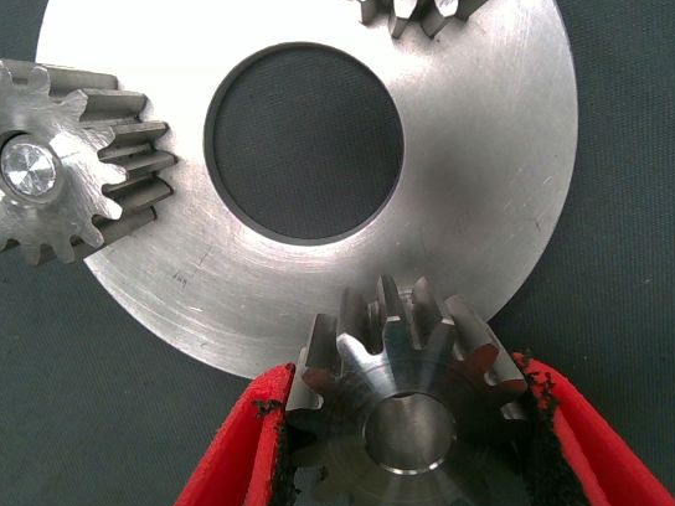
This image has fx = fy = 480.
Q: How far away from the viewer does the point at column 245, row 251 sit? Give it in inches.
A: Looks like 5.2 inches.
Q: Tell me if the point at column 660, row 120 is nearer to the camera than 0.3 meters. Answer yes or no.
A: Yes
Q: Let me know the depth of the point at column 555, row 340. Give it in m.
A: The camera is 0.140 meters from the point at column 555, row 340.
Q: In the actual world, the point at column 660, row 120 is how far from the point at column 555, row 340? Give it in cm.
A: ~6.8 centimeters
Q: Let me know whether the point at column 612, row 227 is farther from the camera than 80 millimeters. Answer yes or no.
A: Yes
